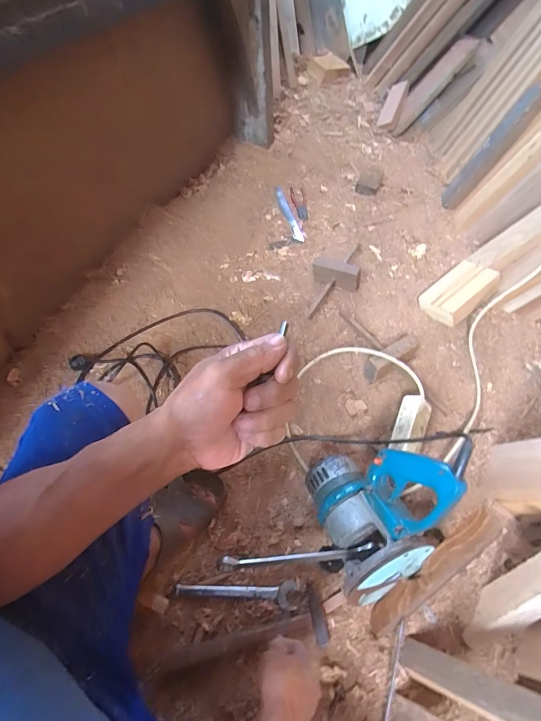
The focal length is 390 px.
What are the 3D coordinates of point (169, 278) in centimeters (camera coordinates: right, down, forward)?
(-29.0, -23.6, 111.3)

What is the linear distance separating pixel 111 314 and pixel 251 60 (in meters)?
1.033

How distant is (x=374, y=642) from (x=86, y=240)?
109.8 cm

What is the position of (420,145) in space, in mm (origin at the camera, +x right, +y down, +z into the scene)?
(625, -895, 1607)

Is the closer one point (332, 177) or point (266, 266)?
point (266, 266)

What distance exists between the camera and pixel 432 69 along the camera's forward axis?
1.660m

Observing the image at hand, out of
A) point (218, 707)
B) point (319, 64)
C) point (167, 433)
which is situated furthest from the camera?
point (319, 64)

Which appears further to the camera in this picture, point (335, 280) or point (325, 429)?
point (335, 280)

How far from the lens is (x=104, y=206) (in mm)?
1185

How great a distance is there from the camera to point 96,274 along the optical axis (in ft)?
3.437

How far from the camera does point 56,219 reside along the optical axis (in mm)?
849

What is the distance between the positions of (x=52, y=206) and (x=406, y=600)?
3.313ft

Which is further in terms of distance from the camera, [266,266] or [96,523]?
[266,266]

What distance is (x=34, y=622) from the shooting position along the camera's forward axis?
0.361m

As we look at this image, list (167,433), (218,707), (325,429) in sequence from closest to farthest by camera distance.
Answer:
(167,433)
(218,707)
(325,429)

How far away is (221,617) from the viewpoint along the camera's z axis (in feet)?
2.219

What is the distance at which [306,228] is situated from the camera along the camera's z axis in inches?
51.24

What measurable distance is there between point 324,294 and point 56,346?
0.700 metres

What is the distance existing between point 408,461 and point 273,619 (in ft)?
1.183

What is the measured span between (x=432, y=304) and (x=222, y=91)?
106.6cm

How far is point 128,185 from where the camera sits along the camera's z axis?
123.0 centimetres

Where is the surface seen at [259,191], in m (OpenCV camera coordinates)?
(-0.039, -0.608, 1.388)

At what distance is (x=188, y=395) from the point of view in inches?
11.18
